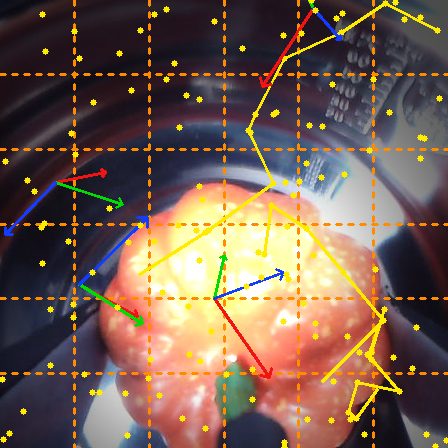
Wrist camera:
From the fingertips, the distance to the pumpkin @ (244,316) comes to 3.7cm.
